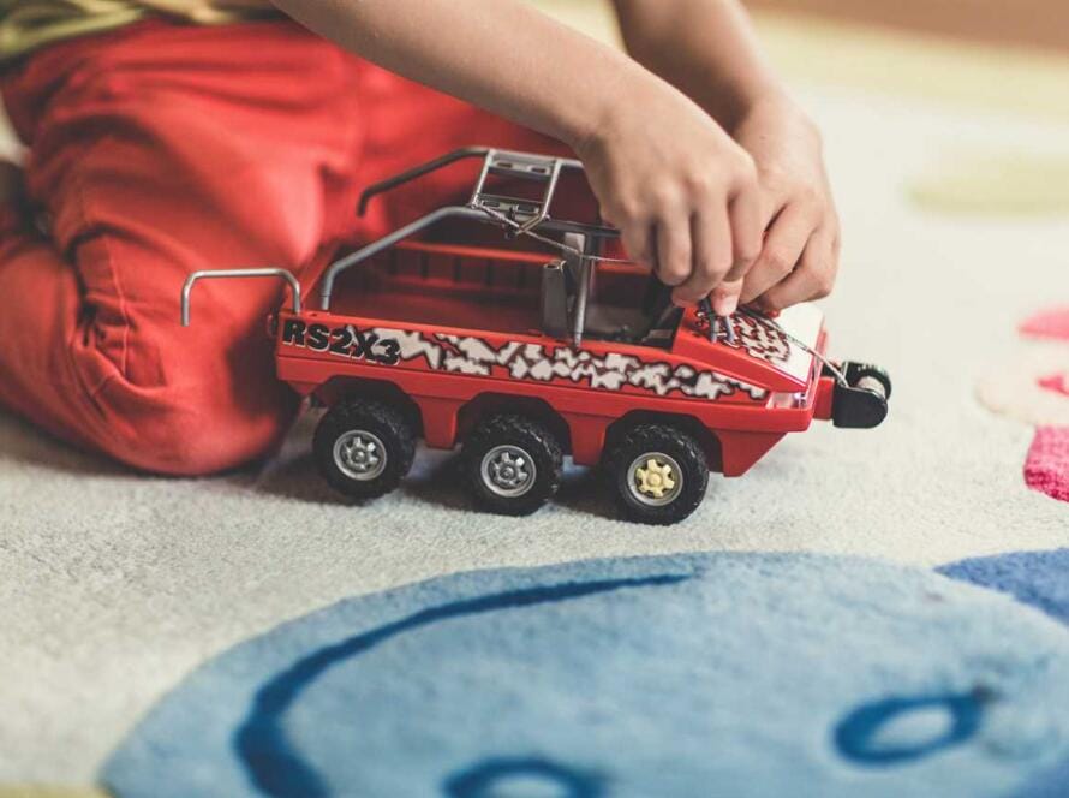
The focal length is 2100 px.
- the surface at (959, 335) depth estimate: 1.061 metres
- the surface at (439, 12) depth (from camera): 0.820 metres
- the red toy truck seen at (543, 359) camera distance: 0.845 metres
